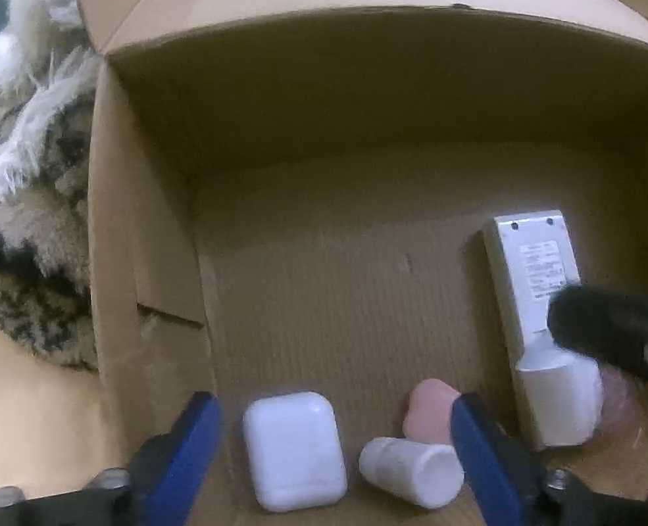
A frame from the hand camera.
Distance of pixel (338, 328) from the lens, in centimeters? 19.5 centimeters
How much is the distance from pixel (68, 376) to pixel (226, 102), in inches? 7.1 inches
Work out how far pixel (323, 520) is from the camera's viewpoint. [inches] 5.9 inches
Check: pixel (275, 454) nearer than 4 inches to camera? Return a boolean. false
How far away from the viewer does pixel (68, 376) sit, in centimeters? 20.1 centimeters
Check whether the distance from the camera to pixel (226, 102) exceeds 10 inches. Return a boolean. false
